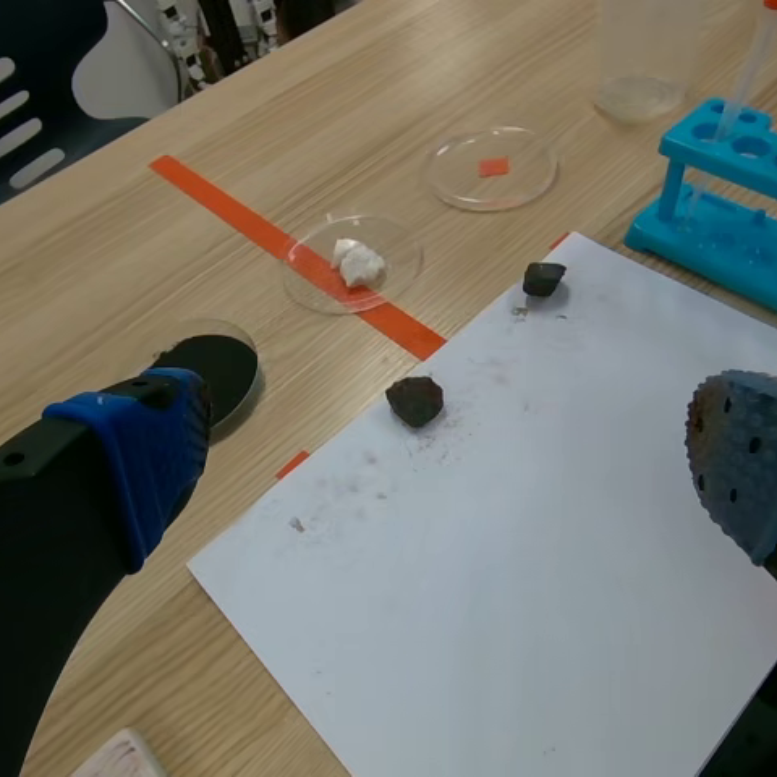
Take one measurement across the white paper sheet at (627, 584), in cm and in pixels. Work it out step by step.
True size ≈ 21.2 cm
Edges: (434, 356), (737, 714)
Size in pixels = √((737 - 434)² + (714 - 356)²) = 469 px
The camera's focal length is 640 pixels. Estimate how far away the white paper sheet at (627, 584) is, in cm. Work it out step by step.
Distance = focal length · true size / size in pixels = 640 · 21.2 / 469 = 28.9 cm
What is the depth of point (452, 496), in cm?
30.2
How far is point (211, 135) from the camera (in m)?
0.534
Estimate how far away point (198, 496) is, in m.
0.322
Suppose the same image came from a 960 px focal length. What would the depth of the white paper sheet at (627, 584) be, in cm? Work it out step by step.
Distance = focal length · true size / size in pixels = 960 · 21.2 / 469 = 43.4 cm
